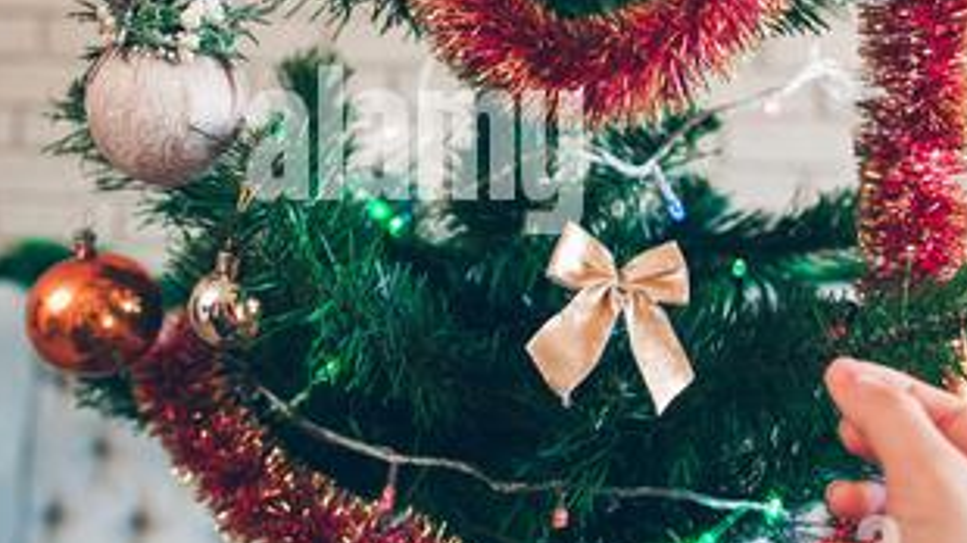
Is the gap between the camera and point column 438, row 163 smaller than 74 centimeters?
no
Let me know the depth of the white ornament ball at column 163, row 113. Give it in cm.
86
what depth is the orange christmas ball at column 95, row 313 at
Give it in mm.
988
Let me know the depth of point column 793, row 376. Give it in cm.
94
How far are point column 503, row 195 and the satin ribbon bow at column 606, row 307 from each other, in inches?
4
